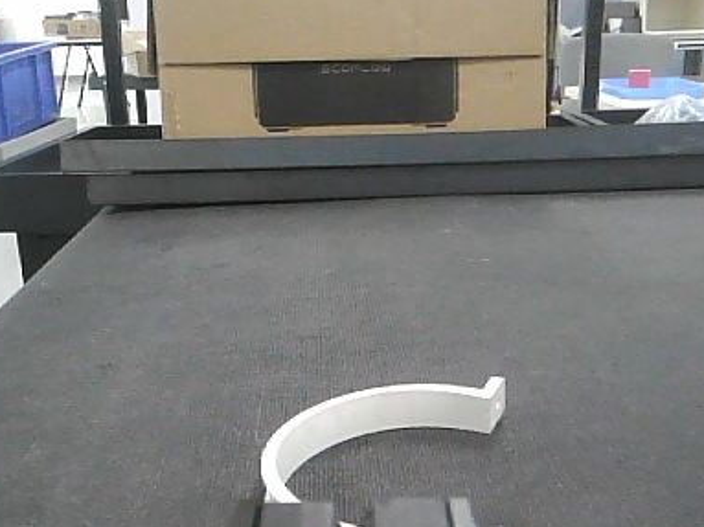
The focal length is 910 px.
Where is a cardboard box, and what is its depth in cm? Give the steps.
Location: (403, 37)
Edge pixels: (156, 44), (544, 34)
Size in pixels = sqrt((544 - 156)^2 + (44 - 34)^2) = 388 px
Real size ≈ 45.7 cm
Depth = focal length * real size / size in pixels = 910 * 45.7 / 388 = 107.2 cm
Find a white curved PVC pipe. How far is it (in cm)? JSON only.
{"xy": [396, 406], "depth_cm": 51.3}
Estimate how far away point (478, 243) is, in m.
0.89
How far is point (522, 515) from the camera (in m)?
0.43
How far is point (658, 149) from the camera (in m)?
1.09
